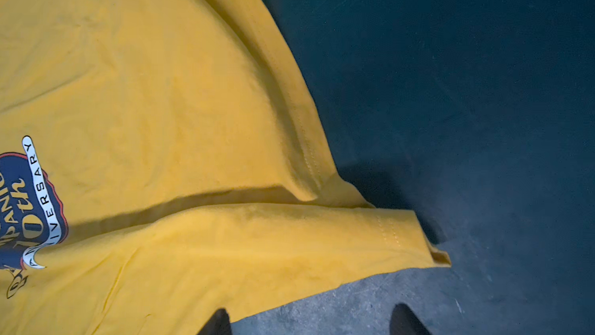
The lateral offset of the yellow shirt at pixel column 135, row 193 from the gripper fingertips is 6.2 inches left.
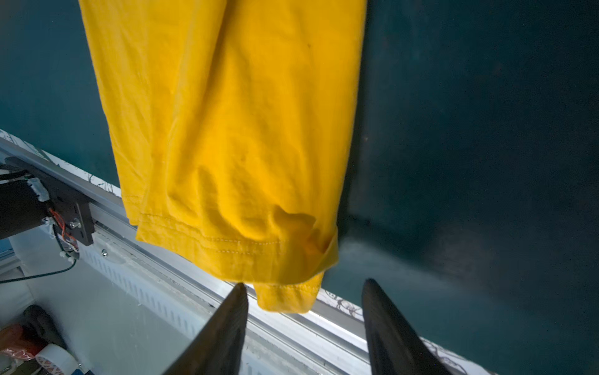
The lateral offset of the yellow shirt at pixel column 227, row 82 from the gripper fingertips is 1.5 inches left.
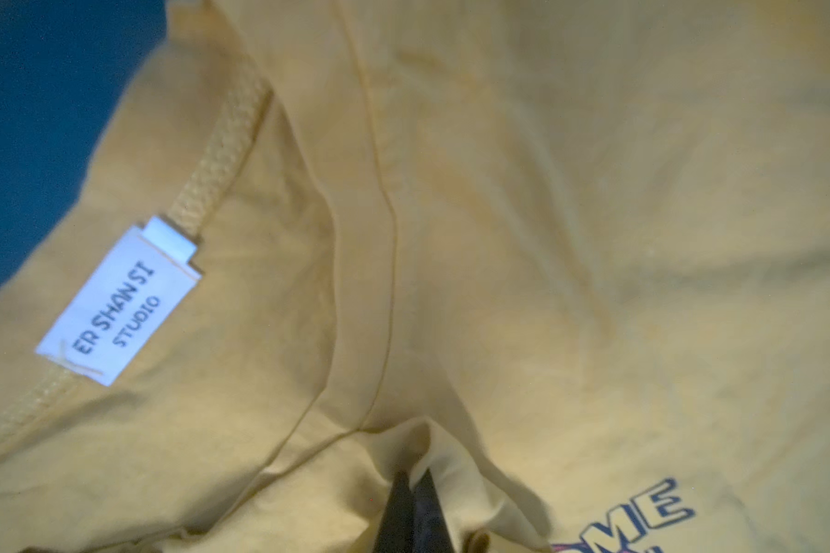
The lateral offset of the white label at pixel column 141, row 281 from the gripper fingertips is 2.6 inches left.
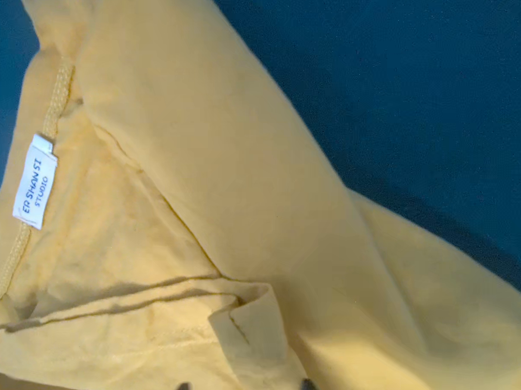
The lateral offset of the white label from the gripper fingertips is 3.9 inches left.
